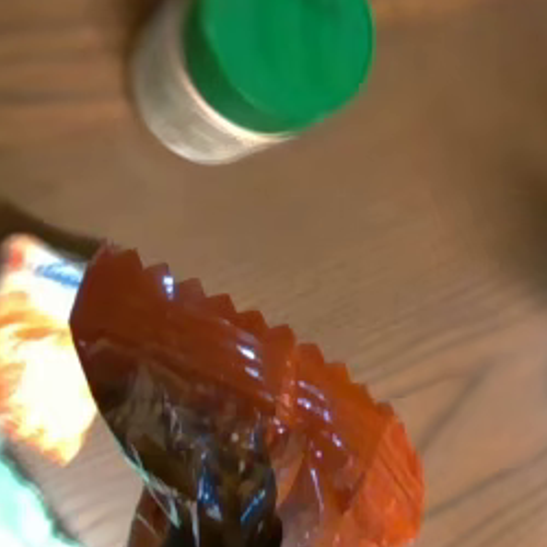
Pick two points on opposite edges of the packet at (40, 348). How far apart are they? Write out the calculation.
True span ≈ 6.6 cm
Opposite edges: (6, 431), (76, 264)
Span in pixels = sqrt((76 - 6)^2 + (431 - 264)^2) = 181 px
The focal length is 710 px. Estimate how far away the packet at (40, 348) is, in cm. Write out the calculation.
Depth = focal length * true span / span in pixels = 710 * 6.6 / 181 = 25.9 cm
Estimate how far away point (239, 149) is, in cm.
28.0
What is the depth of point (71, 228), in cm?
29.0
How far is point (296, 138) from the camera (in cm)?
33.3
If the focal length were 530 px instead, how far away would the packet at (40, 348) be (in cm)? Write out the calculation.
Depth = focal length * true span / span in pixels = 530 * 6.6 / 181 = 19.3 cm
